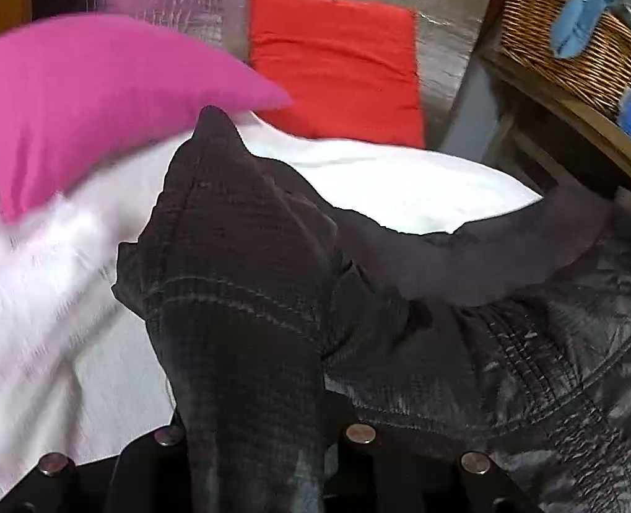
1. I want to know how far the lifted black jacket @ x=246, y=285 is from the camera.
About 10.0 cm from the camera.
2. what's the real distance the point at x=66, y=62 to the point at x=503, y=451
Around 43.1 cm, point to point.
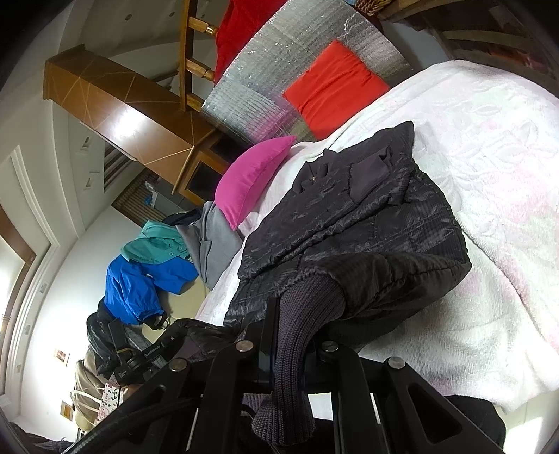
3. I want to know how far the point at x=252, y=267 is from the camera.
About 50.4 cm from the camera.
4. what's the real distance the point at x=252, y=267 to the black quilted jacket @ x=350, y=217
Around 28.0 cm, point to point.
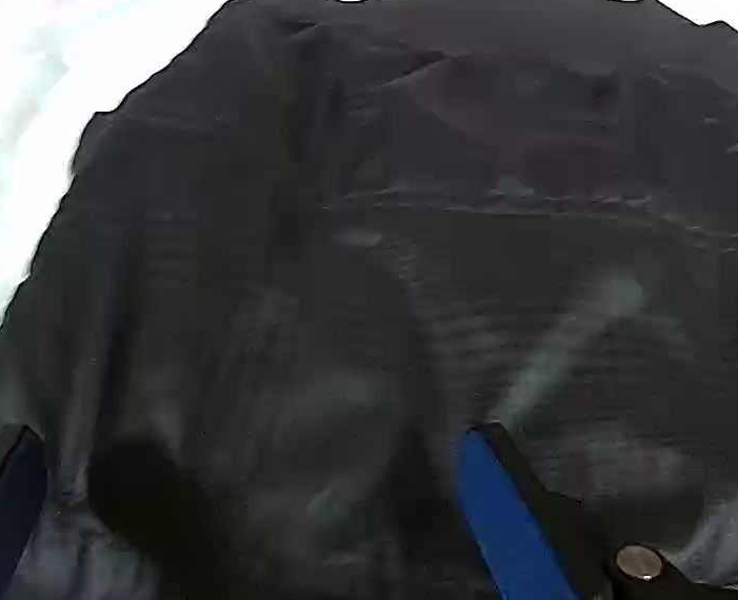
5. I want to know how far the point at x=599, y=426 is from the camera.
About 13.9 cm from the camera.
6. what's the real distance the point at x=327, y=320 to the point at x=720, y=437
Around 10.0 cm, point to point.
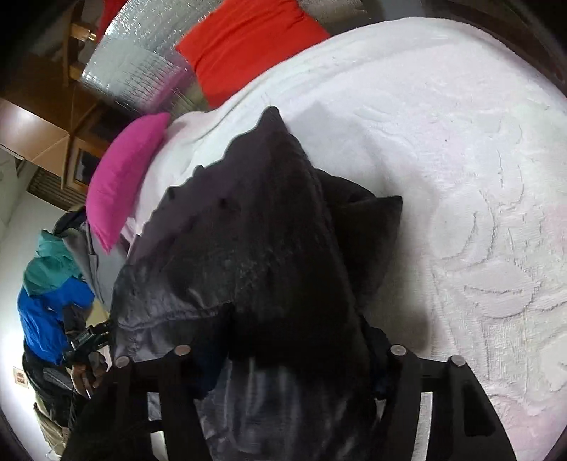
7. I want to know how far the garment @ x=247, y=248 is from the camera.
About 14.1 cm from the camera.
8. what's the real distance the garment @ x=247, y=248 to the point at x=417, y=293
Around 11.2 cm, point to point.
